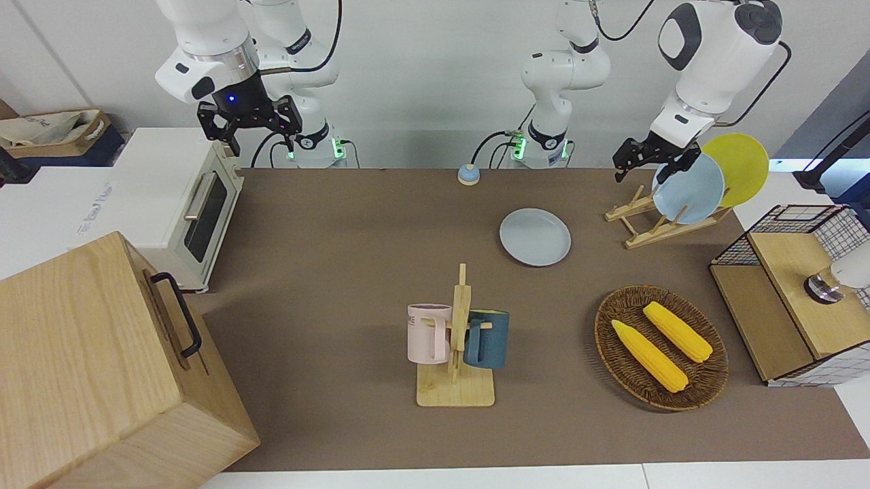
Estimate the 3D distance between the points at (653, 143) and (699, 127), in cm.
9.5
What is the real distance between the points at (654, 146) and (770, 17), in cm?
24.3
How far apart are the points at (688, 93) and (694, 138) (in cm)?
9.8
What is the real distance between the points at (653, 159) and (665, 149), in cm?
4.1
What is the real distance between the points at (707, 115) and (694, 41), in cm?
11.7
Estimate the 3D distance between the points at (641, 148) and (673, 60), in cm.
16.0
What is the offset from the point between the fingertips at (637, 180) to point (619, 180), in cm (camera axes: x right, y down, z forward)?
-4.6, 0.4, -1.8
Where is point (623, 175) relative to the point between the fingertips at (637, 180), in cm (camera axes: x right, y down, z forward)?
-4.4, -0.5, -3.1
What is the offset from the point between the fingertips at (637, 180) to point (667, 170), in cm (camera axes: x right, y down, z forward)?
4.6, -1.6, -2.7
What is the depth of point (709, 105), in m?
0.655
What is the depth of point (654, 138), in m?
0.754
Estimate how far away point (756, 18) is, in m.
0.572
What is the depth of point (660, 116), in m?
0.684
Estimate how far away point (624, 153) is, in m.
0.792
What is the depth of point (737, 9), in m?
0.579
